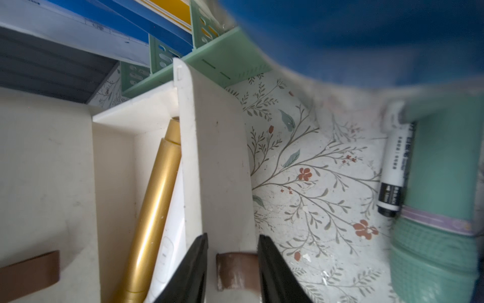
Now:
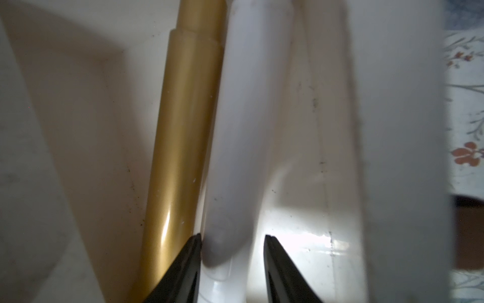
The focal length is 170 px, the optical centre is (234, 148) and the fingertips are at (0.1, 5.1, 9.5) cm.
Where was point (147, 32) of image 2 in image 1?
[153, 127]
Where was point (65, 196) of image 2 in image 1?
[96, 214]
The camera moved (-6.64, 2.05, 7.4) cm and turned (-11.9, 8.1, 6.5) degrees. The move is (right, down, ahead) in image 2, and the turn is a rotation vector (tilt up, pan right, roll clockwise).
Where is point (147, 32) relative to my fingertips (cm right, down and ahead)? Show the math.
Same point in image 1: (153, 127)
Lens distortion: small
Corrected for the turn = (153, 127) rotated by (11.9, -8.1, -6.5) degrees = (112, 98)
Disparity in y = 98 − 32 = 66 px
Pixels from centre = 98 − 148 = -50 px
Depth = (focal length × move down − pixels from centre × move ahead) / disparity = (170 × 2.05 − (-50) × 7.4) / 66 = (348.5 − (-370)) / 66 = 718.5 / 66 = 10.9 cm
Right of the camera ≈ -5.6 cm
Down from the camera ≈ -7.0 cm
From the fingertips = (right, down, depth) − fingertips = (-5.6, -7.0, 10.9) − (0.1, 5.1, 9.5) = (-5.7, -12.1, 1.4) cm
Between the fingers? no
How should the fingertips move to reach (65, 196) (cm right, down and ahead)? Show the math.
Same point in image 1: (96, 214)
Lens distortion: small, but non-square pixels can throw off triangulation
Depth ≈ 7.7 cm
Right of the camera ≈ -7.8 cm
Down from the camera ≈ 2.0 cm
From the fingertips = (right, down, depth) − fingertips = (-7.8, 2.0, 7.7) − (0.1, 5.1, 9.5) = (-7.9, -3.1, -1.8) cm
Between the fingers? no
